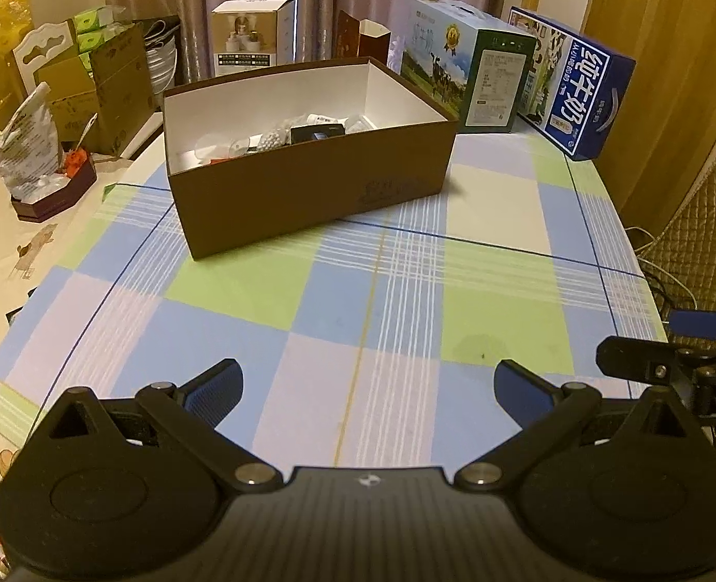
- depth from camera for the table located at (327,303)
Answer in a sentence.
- I'd estimate 39.9 centimetres.
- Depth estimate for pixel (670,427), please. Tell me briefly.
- Somewhere near 6.6 centimetres.
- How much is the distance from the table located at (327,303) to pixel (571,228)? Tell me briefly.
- About 37.5 centimetres apart.
